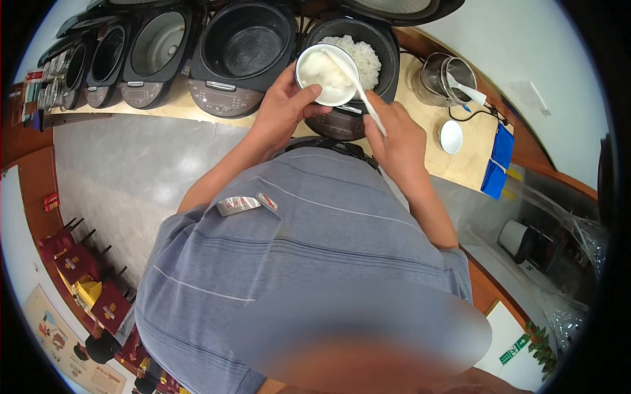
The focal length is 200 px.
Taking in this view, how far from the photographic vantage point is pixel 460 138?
535mm

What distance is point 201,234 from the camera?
18.7cm

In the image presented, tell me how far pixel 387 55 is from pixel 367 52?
0.060 m

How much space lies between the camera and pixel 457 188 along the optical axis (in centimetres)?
131.8

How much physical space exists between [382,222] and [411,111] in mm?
512

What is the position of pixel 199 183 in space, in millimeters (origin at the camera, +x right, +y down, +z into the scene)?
(-193, -4, 332)

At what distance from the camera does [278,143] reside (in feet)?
1.068

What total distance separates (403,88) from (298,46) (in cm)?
36.7

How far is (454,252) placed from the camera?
0.306 meters

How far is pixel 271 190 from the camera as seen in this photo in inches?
8.42

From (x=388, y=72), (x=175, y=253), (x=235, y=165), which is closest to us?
(x=175, y=253)

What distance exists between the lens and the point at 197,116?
0.531m

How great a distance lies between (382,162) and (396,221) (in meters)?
0.111

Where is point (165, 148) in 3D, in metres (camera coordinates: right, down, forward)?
(-1.092, -0.293, 1.286)

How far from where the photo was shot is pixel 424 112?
55.3cm

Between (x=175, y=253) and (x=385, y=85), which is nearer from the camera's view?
(x=175, y=253)

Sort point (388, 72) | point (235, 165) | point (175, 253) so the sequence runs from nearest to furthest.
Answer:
1. point (175, 253)
2. point (235, 165)
3. point (388, 72)

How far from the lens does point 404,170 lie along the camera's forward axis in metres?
0.290

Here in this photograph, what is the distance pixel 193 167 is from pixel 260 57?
1.193 meters

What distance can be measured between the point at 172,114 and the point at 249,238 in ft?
1.874

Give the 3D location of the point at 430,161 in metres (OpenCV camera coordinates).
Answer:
(0.435, -0.083, 0.605)

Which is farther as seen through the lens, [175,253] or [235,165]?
[235,165]
